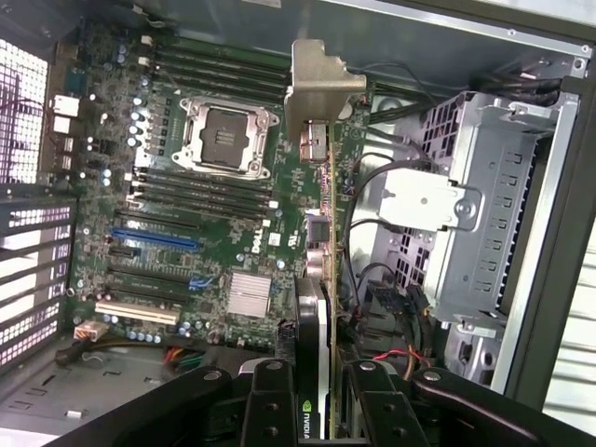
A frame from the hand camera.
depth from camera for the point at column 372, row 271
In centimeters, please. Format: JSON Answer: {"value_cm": 41.0}
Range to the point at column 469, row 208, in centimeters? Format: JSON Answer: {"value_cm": 31.2}
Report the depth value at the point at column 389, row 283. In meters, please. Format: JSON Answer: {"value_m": 0.410}
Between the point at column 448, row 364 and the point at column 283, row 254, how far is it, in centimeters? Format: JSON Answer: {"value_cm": 18.9}
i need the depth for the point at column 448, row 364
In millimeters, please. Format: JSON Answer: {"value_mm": 320}
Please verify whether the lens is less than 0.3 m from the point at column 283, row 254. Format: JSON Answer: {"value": false}
